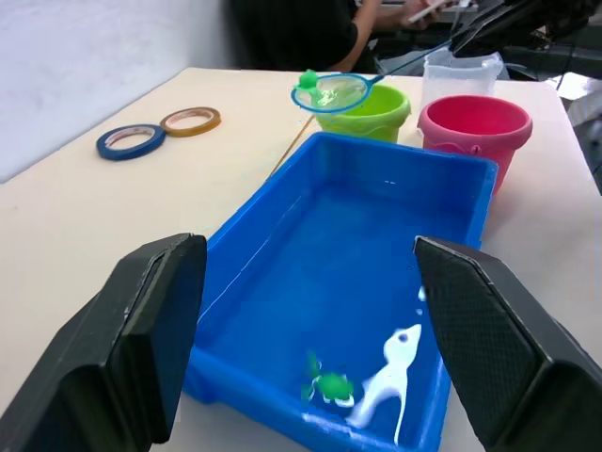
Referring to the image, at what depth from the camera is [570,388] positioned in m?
0.054

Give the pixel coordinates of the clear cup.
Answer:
[456,73]

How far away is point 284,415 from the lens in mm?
173

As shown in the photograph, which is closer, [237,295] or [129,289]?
[129,289]

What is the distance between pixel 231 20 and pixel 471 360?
1081 millimetres

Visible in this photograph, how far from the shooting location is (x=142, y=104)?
70.9 centimetres

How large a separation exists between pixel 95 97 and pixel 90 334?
0.714 m

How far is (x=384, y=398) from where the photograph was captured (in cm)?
22.0

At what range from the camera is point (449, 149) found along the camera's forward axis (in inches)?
13.51

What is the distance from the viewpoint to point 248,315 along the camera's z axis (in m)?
0.280

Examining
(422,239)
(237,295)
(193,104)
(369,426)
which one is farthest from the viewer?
(193,104)

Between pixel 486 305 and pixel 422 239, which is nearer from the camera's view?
pixel 486 305

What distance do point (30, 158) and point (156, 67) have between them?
32.9 cm

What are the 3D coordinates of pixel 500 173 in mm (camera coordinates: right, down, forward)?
(199, -51, 360)

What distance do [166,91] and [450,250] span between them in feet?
2.584

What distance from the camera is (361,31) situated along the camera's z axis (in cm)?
100.3

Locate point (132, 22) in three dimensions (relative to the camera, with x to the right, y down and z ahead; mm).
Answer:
(-317, -387, 696)

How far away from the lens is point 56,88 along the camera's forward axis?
579 millimetres
